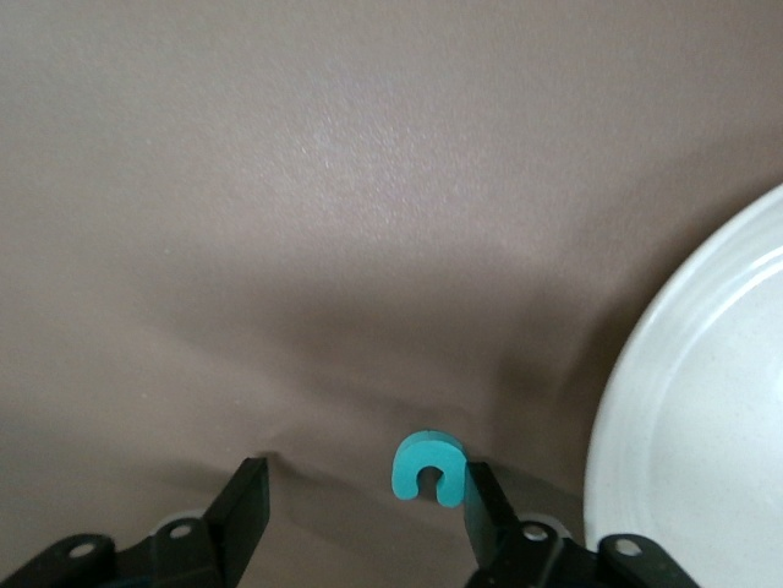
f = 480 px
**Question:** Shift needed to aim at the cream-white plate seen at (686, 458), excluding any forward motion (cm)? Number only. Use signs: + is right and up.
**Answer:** [+10.4, +1.2]

